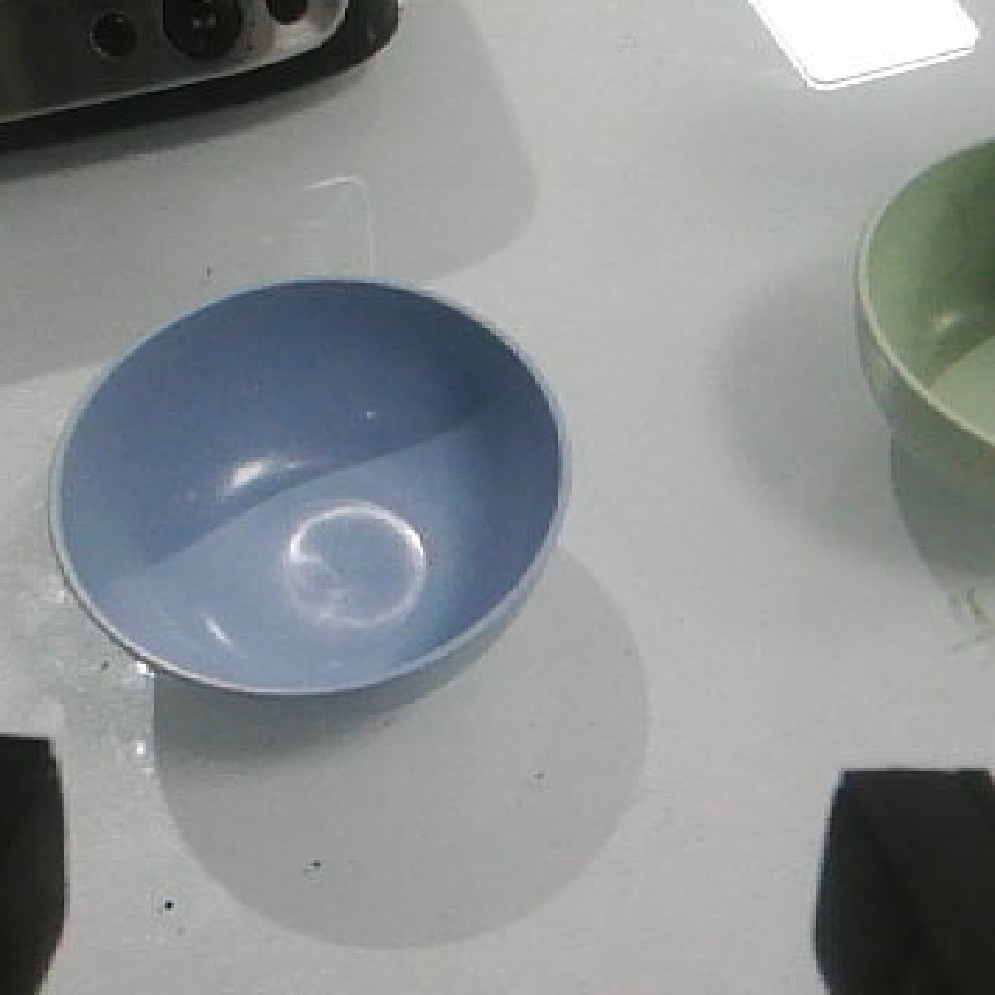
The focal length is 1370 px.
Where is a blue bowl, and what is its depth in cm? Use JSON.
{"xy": [312, 489], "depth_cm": 41.3}
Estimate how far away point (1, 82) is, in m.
0.473
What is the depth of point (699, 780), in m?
0.364
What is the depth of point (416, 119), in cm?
51.7
